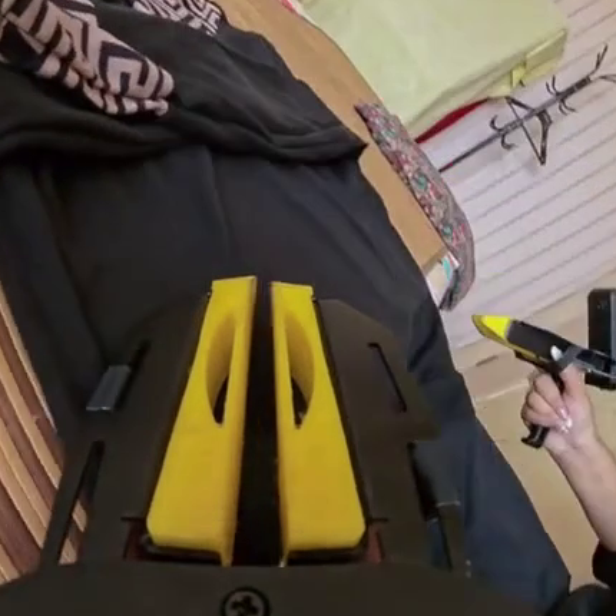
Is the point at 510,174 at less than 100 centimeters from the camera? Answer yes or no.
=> No.
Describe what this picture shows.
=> A black gripper with two yellow fingers is held over dark fabric on a wooden surface, while a hand at the right holds another yellow-tipped device near a white slatted wall with a dark metal hook rack.
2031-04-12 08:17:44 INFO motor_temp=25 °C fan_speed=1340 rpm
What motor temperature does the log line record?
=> 25 °C
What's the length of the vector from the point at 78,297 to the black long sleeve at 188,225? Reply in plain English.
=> The distance from the point at 78,297 to the black long sleeve at 188,225 is 7.6 centimeters.
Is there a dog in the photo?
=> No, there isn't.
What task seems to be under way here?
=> Someone seems to be handling a dark garment or cloth with hand-held grippers.
